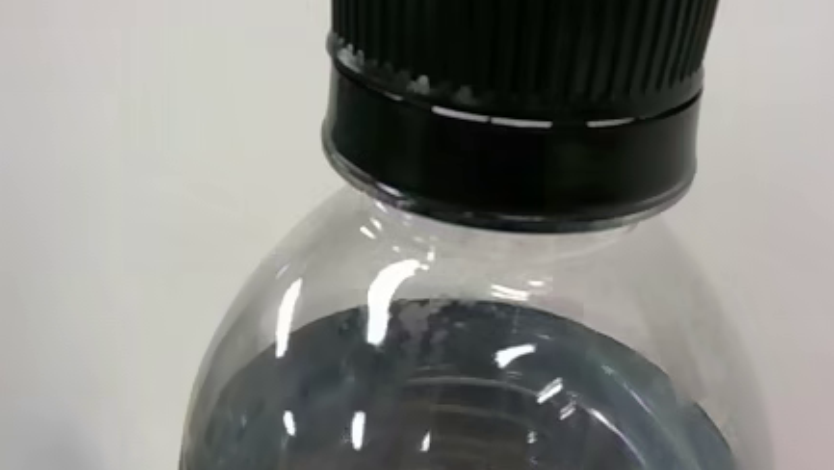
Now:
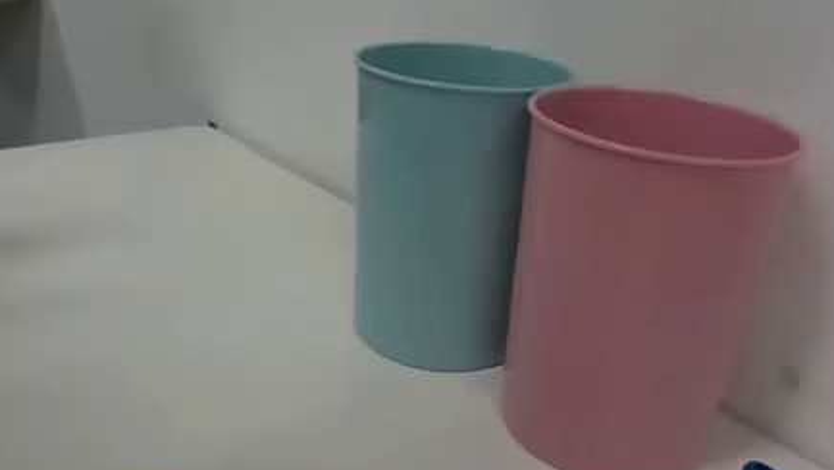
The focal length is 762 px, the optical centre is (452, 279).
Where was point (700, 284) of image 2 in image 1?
out of view
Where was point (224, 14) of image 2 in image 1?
[130, 454]
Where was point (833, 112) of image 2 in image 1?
out of view
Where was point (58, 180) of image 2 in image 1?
out of view
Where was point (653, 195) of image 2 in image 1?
out of view
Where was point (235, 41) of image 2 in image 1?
out of view
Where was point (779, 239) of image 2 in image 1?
out of view
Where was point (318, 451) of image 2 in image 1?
out of view
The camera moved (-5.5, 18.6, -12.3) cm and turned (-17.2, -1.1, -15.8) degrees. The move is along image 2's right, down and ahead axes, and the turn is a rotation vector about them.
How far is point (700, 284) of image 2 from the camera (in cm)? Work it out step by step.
Match in image 1: out of view, so can't triangulate
Depth ≈ 42.2 cm
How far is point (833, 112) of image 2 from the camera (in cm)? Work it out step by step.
Match in image 1: out of view, so can't triangulate
Depth ≈ 46.7 cm
